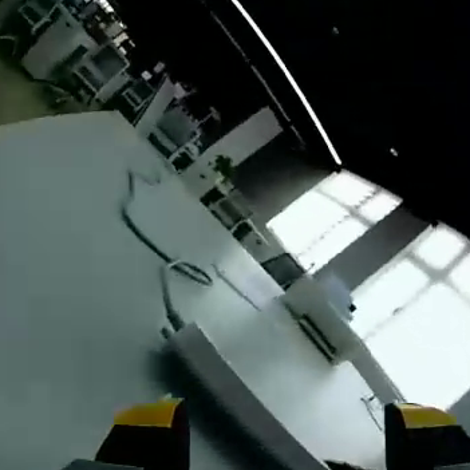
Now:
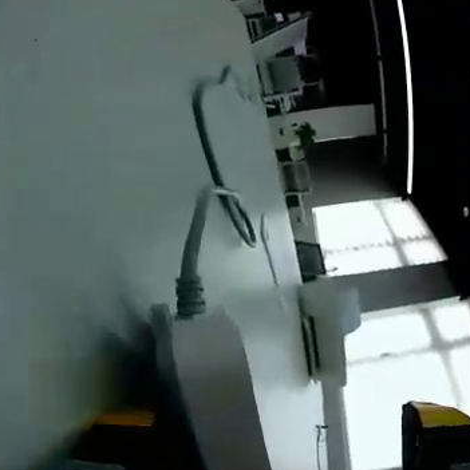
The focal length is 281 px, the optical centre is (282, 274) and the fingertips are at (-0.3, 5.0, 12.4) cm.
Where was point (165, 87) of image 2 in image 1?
[90, 211]
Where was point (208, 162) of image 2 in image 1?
[153, 250]
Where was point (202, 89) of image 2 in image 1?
[125, 206]
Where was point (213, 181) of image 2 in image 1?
[164, 260]
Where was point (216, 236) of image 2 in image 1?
[184, 295]
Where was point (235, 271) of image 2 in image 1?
[211, 319]
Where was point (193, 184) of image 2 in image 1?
[150, 267]
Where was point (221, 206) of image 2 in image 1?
[177, 273]
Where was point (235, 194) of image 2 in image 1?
[181, 260]
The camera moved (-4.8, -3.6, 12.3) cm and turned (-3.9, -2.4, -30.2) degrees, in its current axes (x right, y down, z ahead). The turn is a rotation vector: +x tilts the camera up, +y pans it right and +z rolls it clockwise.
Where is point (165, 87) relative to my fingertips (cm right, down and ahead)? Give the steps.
Same point in image 1: (90, 211)
Lens distortion: too large to triangulate
Depth by eye ≈ 14.7 cm
Right of the camera ≈ -7.9 cm
Down from the camera ≈ -12.6 cm
Offset = (right, down, depth) - fingertips = (-7.9, -12.6, 14.7) - (-0.3, 5.0, 12.4) = (-7.6, -17.6, 2.3) cm
Is that point where the fingertips would close? no
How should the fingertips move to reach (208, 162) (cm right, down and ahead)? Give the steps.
Same point in image 1: (153, 250)
Lens distortion: too large to triangulate
Depth by eye ≈ 23.1 cm
Right of the camera ≈ -6.7 cm
Down from the camera ≈ -10.0 cm
Offset = (right, down, depth) - fingertips = (-6.7, -10.0, 23.1) - (-0.3, 5.0, 12.4) = (-6.4, -15.0, 10.7) cm
Is that point where the fingertips would close? no
